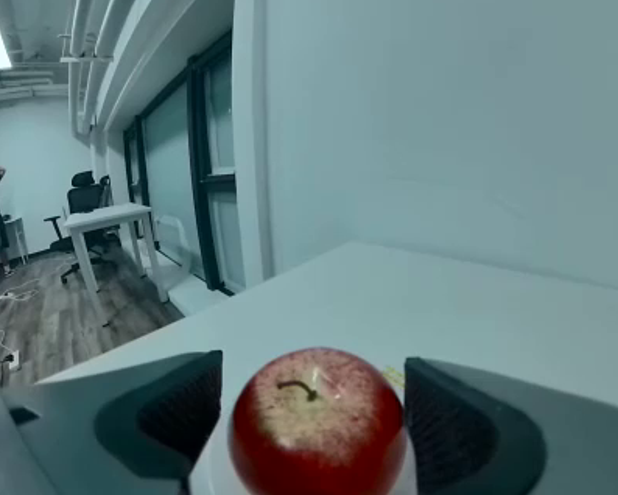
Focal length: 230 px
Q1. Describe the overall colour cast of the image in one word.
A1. Teal

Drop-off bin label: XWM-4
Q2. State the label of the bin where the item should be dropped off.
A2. Bin XWM-4

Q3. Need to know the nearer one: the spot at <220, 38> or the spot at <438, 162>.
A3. The spot at <438, 162> is nearer the lens.

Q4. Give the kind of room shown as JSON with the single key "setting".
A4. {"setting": "office"}

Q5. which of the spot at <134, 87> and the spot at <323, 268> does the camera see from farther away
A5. That would be the spot at <134, 87>.

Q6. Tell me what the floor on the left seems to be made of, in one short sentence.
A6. The floor seems to be made of wood or wood-look planks.

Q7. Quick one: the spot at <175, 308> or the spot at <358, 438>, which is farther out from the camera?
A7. The spot at <175, 308> is farther.

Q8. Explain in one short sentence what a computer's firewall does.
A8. A firewall filters network traffic to block unwanted connections.

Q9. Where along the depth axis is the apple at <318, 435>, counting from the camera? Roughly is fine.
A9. 6 cm or so.

